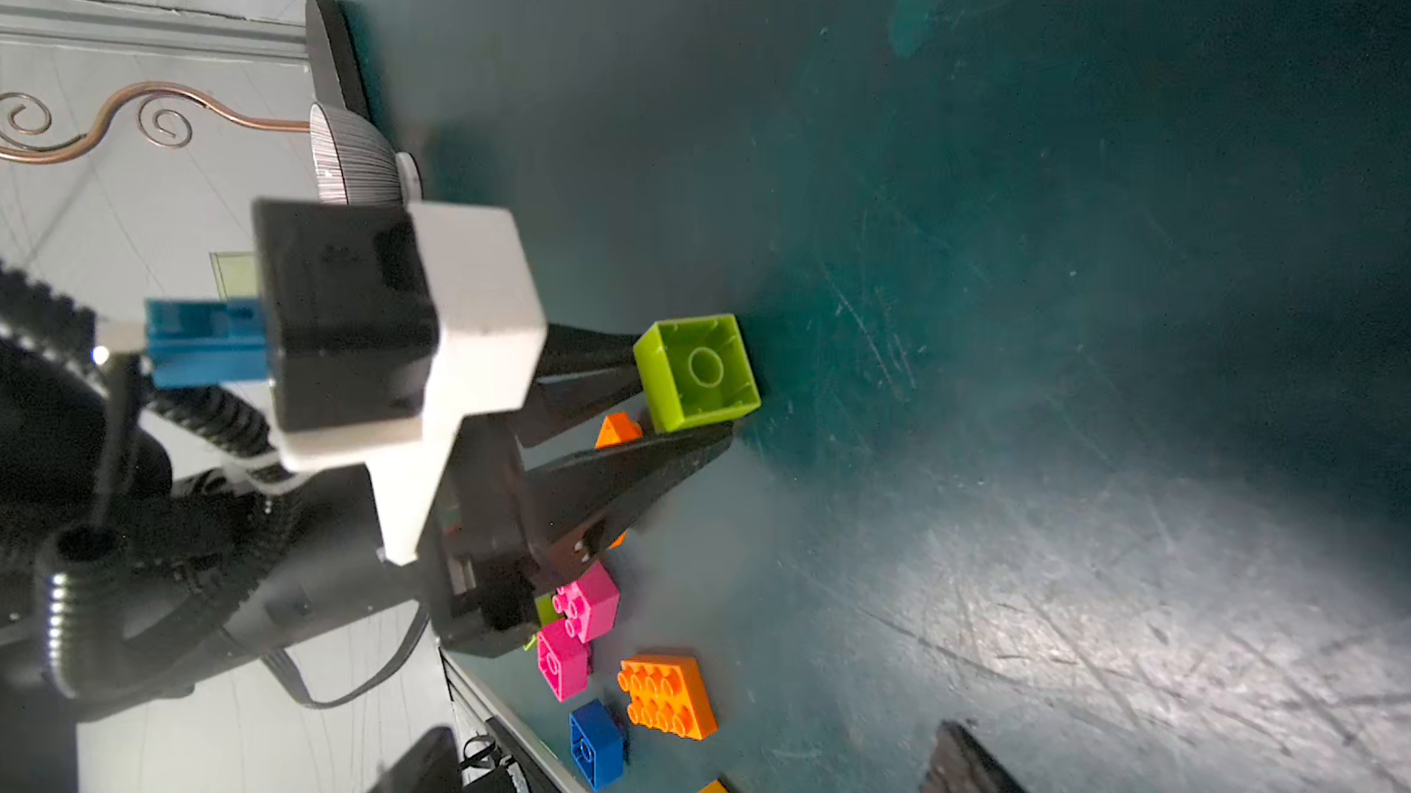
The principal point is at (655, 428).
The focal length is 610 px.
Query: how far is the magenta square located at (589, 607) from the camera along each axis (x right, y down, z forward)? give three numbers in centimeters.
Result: (-4.9, 9.6, 32.5)
